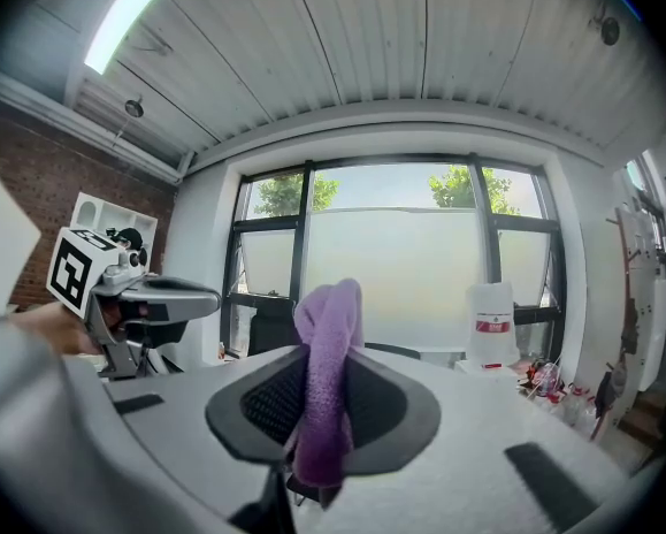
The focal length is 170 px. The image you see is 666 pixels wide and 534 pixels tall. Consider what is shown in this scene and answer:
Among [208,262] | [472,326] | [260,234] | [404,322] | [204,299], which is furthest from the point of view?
[260,234]

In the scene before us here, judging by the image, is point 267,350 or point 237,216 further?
point 237,216

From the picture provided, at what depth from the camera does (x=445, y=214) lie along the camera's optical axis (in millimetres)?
1418

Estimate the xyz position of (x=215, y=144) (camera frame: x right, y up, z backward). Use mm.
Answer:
(-1522, 1609, -1704)

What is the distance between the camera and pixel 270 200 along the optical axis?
1976 mm

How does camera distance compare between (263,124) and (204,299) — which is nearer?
(204,299)

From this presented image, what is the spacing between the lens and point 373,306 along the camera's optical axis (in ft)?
4.937

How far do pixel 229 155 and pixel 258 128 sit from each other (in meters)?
0.507

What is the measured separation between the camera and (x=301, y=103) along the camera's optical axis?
50.71 inches

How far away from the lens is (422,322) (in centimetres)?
138.3

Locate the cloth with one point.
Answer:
[330,370]

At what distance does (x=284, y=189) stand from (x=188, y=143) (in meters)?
1.541

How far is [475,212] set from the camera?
133.7 cm

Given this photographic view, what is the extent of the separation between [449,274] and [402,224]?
1.981ft

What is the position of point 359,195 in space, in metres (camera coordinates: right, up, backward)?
(0.273, 0.728, -1.679)

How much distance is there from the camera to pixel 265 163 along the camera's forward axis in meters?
1.802

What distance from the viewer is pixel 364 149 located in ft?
5.025

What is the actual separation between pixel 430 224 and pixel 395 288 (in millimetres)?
660
